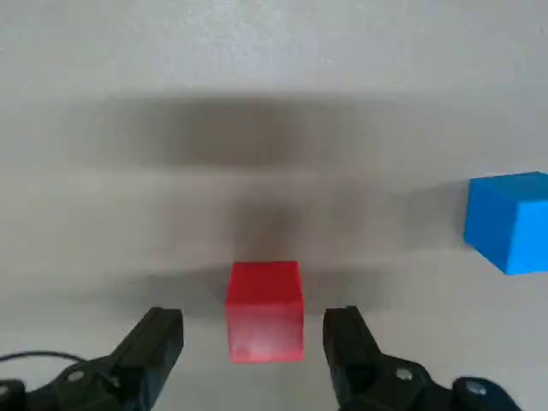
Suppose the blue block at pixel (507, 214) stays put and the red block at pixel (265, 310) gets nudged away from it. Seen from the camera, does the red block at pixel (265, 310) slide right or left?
left
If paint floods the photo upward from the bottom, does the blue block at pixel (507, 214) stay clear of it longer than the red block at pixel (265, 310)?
yes
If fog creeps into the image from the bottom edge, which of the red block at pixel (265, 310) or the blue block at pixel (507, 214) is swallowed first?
the red block
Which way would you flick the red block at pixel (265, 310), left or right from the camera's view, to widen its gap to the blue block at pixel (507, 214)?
left
